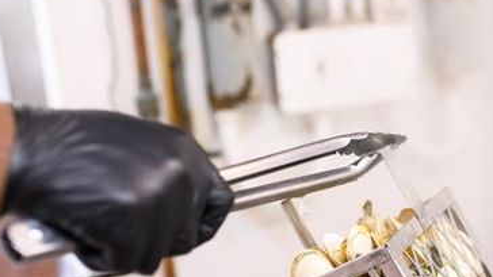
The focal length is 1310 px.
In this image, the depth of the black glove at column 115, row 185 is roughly 86 centimeters.
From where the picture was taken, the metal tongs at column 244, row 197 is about 95 centimeters away.
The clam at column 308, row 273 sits 105 centimeters from the camera.
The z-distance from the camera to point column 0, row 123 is 87 centimeters.
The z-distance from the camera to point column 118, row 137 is 87 centimeters.
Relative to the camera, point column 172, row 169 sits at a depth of 87 centimeters.
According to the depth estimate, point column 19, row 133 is 87 centimeters from the camera.
